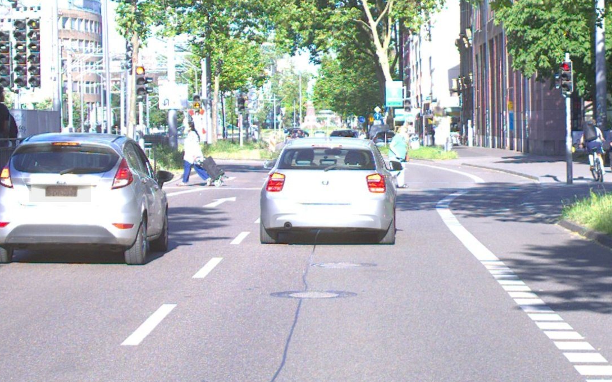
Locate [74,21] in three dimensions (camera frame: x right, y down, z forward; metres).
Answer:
(-4.42, -3.24, 36.89)

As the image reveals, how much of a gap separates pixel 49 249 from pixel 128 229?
0.86 metres

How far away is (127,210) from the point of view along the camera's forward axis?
66.8ft

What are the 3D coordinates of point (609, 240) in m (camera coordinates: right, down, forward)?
(4.26, 0.69, 26.93)

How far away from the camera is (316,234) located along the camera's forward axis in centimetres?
2505

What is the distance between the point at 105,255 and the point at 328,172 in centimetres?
433

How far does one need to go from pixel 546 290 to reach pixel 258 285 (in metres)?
2.85

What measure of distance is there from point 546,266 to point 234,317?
22.8 feet

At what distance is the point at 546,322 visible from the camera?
15.6m

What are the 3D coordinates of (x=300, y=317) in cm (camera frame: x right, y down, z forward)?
(-5, 104, 1600)

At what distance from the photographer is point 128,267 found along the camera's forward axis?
69.9ft

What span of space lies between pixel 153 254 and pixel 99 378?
8.64 meters

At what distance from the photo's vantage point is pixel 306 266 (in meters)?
21.8

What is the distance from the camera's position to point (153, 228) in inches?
812

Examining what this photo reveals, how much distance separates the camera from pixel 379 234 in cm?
2492

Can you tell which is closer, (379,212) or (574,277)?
(574,277)

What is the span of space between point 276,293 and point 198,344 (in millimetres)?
4285

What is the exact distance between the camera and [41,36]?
1784 inches

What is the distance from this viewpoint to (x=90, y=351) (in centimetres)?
1350
